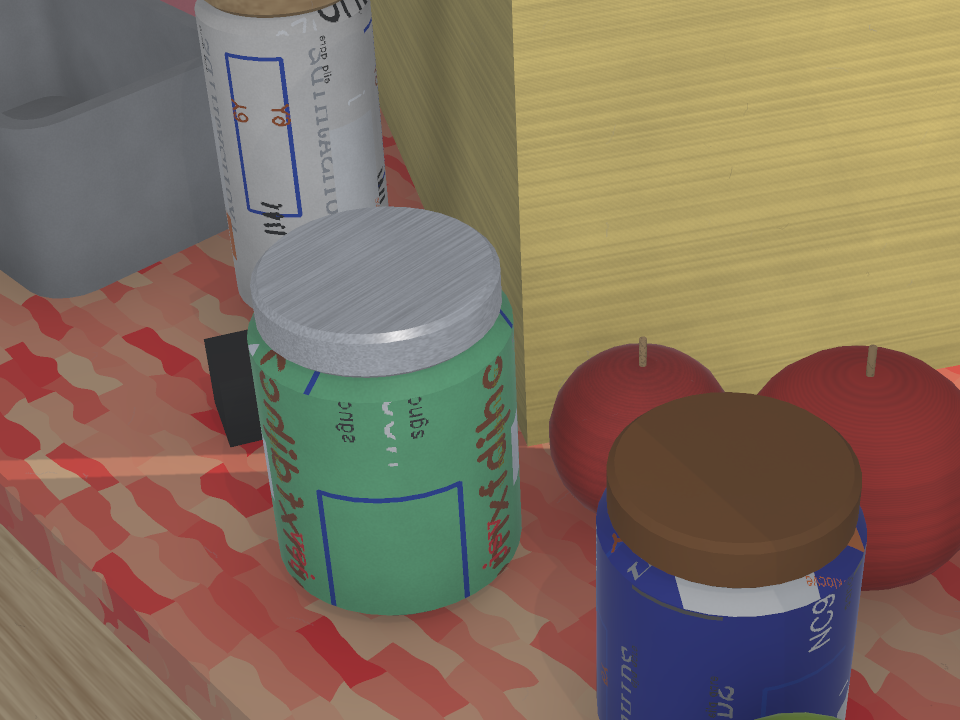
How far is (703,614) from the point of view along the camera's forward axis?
0.409m

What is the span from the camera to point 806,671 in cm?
42.4

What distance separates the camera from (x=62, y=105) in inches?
32.24

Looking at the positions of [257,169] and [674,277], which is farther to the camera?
[257,169]

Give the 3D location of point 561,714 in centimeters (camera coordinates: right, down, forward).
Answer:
(2.4, 10.4, 48.3)

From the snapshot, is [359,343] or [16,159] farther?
[16,159]

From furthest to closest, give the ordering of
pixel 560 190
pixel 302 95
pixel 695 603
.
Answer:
1. pixel 302 95
2. pixel 560 190
3. pixel 695 603

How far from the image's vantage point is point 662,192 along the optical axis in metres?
0.539

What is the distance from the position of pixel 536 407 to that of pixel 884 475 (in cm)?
14.2

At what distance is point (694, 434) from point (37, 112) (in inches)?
19.29

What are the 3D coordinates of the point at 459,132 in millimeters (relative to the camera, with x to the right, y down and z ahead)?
(-8, -84, 610)

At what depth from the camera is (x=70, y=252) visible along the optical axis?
0.668 meters

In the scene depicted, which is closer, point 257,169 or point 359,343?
point 359,343

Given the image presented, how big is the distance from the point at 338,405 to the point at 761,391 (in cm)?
13.7

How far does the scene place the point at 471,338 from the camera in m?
0.470

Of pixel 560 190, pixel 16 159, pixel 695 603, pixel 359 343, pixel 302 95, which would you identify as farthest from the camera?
pixel 16 159

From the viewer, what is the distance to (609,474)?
425mm

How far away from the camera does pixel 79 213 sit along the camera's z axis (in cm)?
66.2

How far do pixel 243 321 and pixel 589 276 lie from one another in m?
0.171

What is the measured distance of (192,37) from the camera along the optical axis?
708mm

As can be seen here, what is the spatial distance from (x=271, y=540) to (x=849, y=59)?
246mm

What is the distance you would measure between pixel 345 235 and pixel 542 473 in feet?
0.407

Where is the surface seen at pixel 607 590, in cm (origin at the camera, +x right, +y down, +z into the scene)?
(3.4, 6.1, 43.3)
